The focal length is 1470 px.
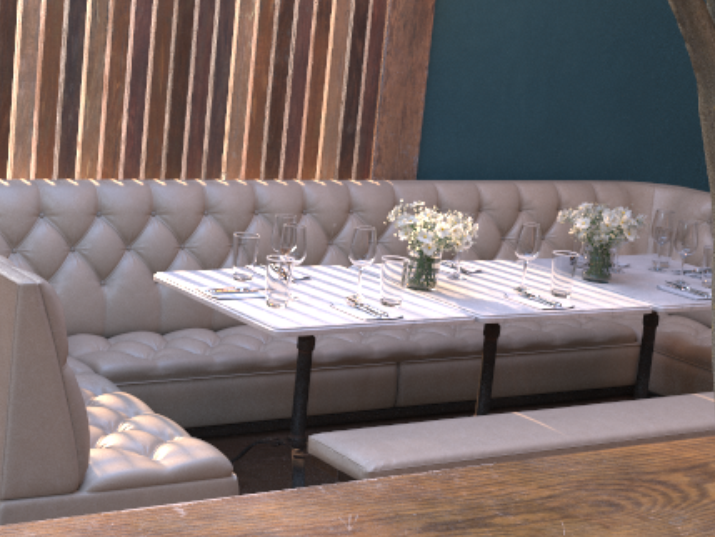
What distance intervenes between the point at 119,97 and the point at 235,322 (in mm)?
1022

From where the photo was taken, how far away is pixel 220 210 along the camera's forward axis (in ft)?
19.5

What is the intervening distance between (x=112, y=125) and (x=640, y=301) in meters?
2.15

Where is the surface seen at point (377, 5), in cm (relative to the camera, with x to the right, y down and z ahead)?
(9, -115, 644)

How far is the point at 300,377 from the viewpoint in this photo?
5.00m

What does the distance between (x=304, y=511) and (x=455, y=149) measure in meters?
4.99

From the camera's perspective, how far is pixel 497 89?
6997 mm

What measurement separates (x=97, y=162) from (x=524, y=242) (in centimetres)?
174

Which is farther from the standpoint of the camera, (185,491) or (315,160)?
(315,160)

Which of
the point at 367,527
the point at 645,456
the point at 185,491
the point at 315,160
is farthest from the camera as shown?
the point at 315,160

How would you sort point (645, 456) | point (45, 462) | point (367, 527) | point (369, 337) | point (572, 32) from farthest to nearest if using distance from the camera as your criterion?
point (572, 32) > point (369, 337) > point (45, 462) > point (645, 456) > point (367, 527)

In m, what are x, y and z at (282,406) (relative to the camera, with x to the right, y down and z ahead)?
(-0.29, 0.52, 5.61)

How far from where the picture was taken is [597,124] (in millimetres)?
7415

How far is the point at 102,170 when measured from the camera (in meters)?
5.85

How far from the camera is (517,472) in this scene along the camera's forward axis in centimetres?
232

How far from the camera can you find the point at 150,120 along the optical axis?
19.4 feet

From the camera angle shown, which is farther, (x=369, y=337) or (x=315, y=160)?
(x=315, y=160)

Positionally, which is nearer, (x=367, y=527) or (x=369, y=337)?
(x=367, y=527)

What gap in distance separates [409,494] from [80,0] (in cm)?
390

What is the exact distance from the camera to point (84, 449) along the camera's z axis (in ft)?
13.4

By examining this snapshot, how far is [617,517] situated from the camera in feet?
7.11

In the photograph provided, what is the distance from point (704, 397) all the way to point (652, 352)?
71 centimetres

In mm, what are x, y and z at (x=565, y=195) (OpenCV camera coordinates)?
(976, -345, 7061)
